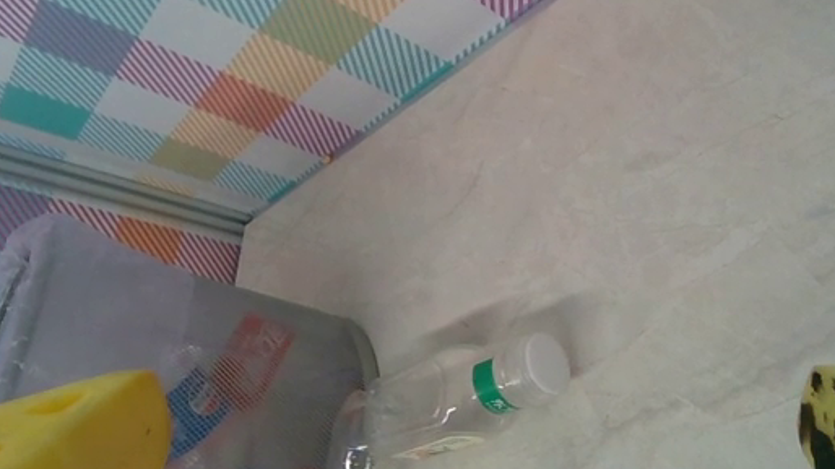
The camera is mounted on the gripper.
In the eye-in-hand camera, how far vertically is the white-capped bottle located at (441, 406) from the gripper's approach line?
Jog 26.0 centimetres down.
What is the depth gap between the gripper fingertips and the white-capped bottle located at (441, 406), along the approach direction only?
It's 23.9 centimetres.
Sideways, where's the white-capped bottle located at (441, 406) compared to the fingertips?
Just about 2.3 centimetres left.
